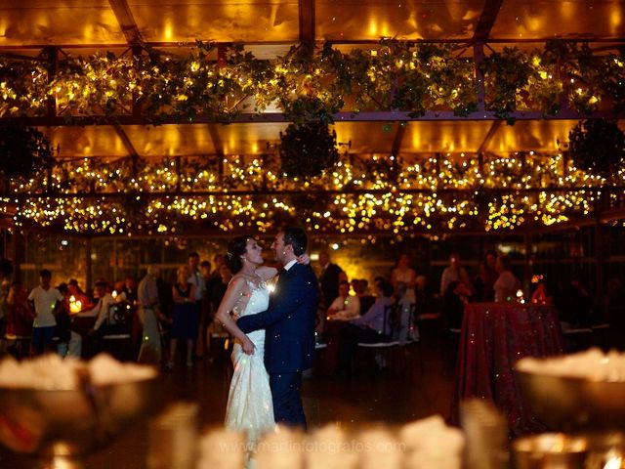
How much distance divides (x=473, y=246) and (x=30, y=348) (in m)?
14.7

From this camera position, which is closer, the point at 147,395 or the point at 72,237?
the point at 147,395

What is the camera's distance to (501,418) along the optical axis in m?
1.51

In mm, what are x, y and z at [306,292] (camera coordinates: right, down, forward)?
(-38, 350, 5621)

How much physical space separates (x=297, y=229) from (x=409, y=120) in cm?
311

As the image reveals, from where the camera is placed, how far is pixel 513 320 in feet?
24.4

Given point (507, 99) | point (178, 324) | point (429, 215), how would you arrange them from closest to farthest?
point (507, 99) → point (178, 324) → point (429, 215)

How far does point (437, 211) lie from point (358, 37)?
11063mm

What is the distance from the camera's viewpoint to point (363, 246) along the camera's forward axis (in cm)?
2498

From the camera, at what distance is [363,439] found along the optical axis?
5.87 ft

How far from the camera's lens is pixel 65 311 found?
1366 cm

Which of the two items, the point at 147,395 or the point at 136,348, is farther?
the point at 136,348

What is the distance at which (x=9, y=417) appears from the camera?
69.6 inches

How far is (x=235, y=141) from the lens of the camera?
13.9 m

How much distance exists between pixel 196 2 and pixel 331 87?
4.90ft

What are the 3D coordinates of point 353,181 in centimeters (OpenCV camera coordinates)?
(66, -87, 1521)

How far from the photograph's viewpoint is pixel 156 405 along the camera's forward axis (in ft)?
6.01

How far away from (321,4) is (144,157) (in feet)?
22.6

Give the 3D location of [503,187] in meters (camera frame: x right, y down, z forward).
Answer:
(3.17, -0.79, 15.48)

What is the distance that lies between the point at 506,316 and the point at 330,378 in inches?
186

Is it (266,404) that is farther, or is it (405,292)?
(405,292)

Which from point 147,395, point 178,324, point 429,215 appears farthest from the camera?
point 429,215

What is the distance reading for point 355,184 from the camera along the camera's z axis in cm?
1529
